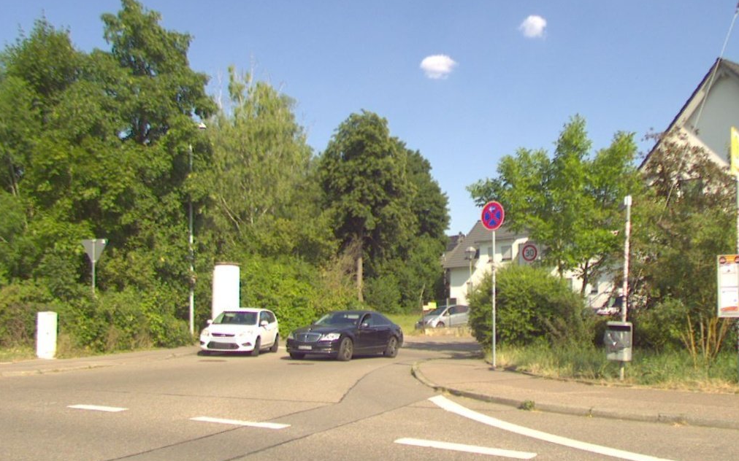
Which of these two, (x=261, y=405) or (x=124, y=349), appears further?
(x=124, y=349)

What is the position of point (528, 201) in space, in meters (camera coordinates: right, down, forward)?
(5.36, -0.92, 24.51)

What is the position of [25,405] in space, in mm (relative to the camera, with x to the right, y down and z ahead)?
(-5105, 2524, 10764)

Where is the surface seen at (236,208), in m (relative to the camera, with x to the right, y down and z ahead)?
(-7.16, -1.11, 39.57)

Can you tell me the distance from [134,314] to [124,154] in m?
6.25

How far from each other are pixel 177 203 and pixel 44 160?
5406 millimetres

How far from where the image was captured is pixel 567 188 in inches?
885

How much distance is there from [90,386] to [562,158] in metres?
15.1

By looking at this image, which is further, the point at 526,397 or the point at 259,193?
the point at 259,193

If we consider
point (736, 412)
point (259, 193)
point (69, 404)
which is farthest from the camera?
point (259, 193)

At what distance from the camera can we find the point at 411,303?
72.3 m

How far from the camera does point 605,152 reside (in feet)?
82.4

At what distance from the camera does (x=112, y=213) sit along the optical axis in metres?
23.8

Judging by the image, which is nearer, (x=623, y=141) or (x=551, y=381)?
(x=551, y=381)

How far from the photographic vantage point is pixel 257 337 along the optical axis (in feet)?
73.6

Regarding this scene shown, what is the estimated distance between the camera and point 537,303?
742 inches

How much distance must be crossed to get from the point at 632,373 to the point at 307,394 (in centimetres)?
498

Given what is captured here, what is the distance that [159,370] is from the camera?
58.5ft

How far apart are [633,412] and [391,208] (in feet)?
195

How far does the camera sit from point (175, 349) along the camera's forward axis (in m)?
25.3

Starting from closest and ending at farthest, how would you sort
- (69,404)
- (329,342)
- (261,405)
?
(261,405), (69,404), (329,342)

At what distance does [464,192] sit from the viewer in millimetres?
23317

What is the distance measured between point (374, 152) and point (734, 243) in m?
57.3
